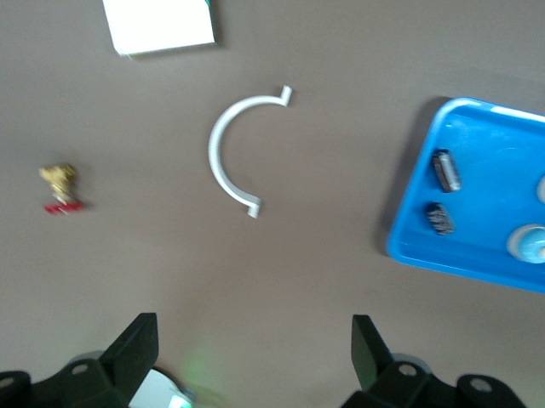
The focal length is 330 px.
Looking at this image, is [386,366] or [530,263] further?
[530,263]

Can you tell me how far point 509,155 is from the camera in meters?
0.500

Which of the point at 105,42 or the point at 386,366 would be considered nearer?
the point at 386,366

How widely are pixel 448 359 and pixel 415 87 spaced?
0.515 metres

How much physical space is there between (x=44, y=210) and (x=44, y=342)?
11.19 inches

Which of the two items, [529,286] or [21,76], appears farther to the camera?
[529,286]

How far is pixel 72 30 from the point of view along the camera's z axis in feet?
1.494

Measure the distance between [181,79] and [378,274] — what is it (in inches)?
17.62

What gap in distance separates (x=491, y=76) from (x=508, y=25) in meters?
0.065

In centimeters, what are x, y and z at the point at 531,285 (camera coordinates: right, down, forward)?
(42.5, 12.9, 54.2)

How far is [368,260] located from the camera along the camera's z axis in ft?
1.857

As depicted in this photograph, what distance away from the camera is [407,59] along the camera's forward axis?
45.9 cm

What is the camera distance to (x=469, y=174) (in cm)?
51.1

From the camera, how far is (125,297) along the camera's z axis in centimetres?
60.3

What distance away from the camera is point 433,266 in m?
0.533

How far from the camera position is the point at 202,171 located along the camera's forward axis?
51.9 cm

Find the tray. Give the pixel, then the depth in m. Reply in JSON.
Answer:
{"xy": [426, 246], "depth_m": 0.552}

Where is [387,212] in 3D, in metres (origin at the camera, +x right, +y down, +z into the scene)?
(0.182, 0.009, 0.536)
